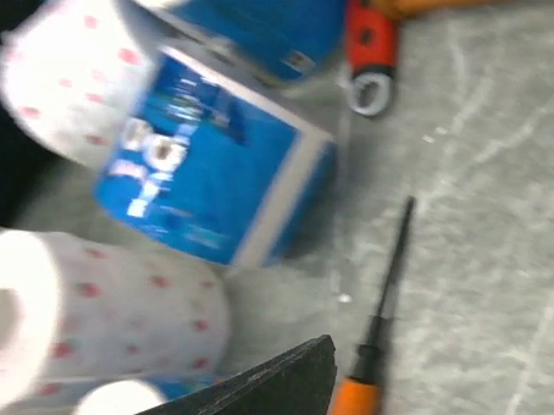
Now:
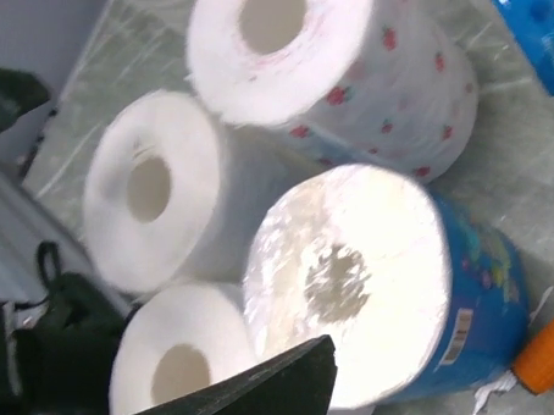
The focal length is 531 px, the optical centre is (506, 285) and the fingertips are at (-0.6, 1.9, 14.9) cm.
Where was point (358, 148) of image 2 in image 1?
[113, 376]
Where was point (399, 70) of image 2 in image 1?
[114, 305]
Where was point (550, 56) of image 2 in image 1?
[201, 243]
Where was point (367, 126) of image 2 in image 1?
[111, 356]
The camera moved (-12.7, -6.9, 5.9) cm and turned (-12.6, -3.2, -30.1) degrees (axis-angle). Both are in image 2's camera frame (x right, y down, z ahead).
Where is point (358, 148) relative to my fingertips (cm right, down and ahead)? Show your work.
In image 1: (113, 376)
Lens distortion: small
Without the rotation = (113, 376) rotated by (12.6, 3.2, 30.1) degrees = (183, 63)
Disparity in x = 183 - 358 = -175 px
Pixels from centre = 183 - 506 = -323 px
Depth = (focal length * move right - pixels from centre * move ahead) / disparity = (531 * (-12.7) - (-323) * 5.9) / (-175) = (-6743.7 - (-1905.7)) / (-175) = -4838 / (-175) = 27.6 cm
Right of the camera = (x - centre x) * depth / focal length = (358 - 506) * 27.6 / 531 = -7.7 cm
Down from the camera = (y - centre y) * depth / focal length = (148 - 285) * 27.6 / 531 = -7.1 cm
From the fingertips = (right, down, depth) - fingertips = (-7.7, -7.1, 27.6) - (-0.6, 1.9, 14.9) = (-7.1, -9.0, 12.7) cm
Between the fingers? no
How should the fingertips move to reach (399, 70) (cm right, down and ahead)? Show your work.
In image 1: (114, 305)
Lens distortion: small
Without the rotation = (114, 305) rotated by (12.6, 3.2, 30.1) degrees = (210, -4)
Disparity in x = 210 - 399 = -189 px
Pixels from centre = 210 - 506 = -296 px
Depth = (focal length * move right - pixels from centre * move ahead) / disparity = (531 * (-12.7) - (-296) * 5.9) / (-189) = (-6743.7 - (-1746.4)) / (-189) = -4997.3 / (-189) = 26.4 cm
Right of the camera = (x - centre x) * depth / focal length = (399 - 506) * 26.4 / 531 = -5.3 cm
Down from the camera = (y - centre y) * depth / focal length = (70 - 285) * 26.4 / 531 = -10.7 cm
From the fingertips = (right, down, depth) - fingertips = (-5.3, -10.7, 26.4) - (-0.6, 1.9, 14.9) = (-4.7, -12.6, 11.5) cm
Between the fingers? no
